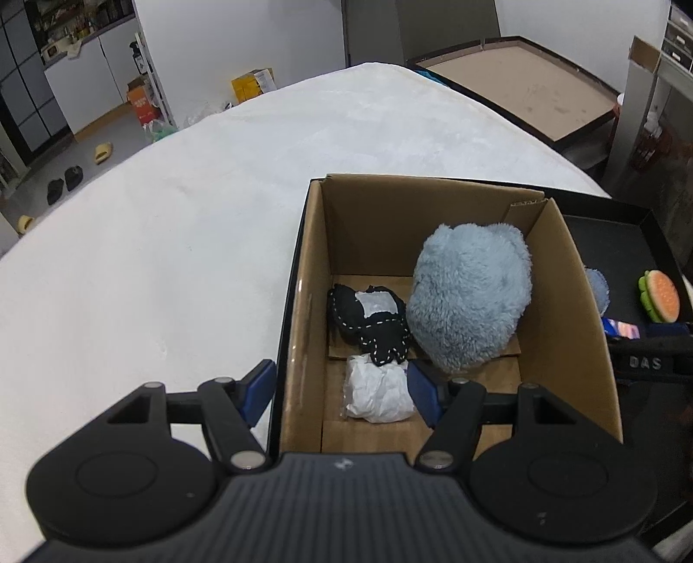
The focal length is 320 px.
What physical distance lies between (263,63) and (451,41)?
36.58 inches

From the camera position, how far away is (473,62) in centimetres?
52.5

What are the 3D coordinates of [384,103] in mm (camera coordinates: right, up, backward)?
(69, 284, -434)

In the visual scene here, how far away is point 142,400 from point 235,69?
1.48 m

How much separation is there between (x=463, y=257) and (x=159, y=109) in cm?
198.1

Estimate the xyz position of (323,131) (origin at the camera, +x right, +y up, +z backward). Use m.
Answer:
(-0.022, 0.215, -0.406)

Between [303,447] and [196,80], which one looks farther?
[196,80]

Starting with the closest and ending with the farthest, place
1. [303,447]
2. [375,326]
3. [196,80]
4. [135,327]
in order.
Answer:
[303,447], [375,326], [135,327], [196,80]

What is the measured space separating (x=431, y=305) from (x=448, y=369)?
4.1cm

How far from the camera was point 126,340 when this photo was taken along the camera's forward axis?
0.831ft

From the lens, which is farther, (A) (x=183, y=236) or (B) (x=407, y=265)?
(A) (x=183, y=236)

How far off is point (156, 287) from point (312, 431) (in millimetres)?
229

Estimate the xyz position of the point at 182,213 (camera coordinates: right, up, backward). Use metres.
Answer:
(-0.186, 0.089, -0.342)

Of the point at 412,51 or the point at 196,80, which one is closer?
the point at 412,51

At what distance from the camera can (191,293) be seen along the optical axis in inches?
10.89

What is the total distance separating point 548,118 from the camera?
42.0cm

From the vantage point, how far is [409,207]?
19.1 cm

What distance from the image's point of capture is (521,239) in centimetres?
18.0

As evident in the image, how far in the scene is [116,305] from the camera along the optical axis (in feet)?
0.91

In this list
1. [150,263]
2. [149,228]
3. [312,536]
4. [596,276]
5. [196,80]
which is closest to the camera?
[312,536]

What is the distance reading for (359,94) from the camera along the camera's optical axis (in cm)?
46.0

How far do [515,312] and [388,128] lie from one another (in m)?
0.33

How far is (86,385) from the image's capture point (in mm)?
228
